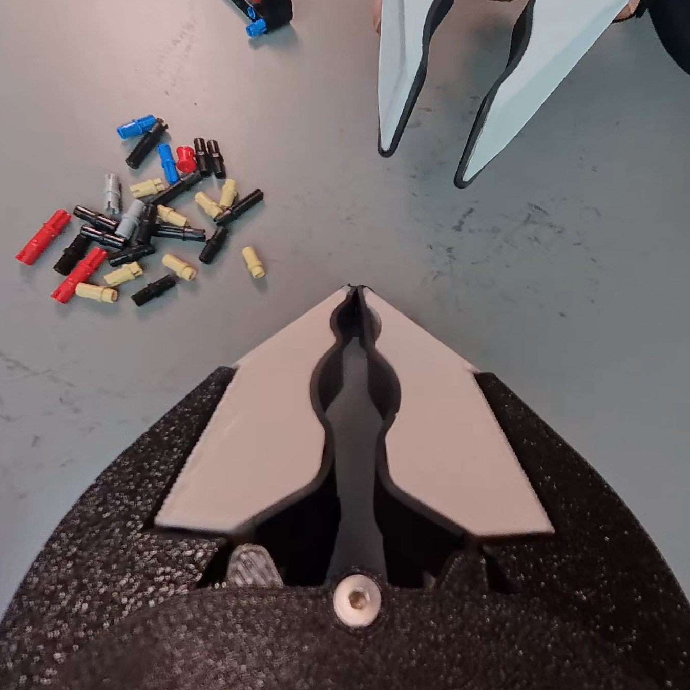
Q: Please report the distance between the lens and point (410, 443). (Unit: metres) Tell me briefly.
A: Close to 0.079 m.
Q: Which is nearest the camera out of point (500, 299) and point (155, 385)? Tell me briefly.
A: Point (155, 385), by the look of it.
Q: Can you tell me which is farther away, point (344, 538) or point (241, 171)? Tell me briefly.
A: Farther: point (241, 171)
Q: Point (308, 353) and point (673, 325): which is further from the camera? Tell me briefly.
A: point (673, 325)
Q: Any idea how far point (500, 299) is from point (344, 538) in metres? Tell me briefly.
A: About 0.119 m apart.
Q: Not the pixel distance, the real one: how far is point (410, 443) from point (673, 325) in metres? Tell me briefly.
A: 0.194 m
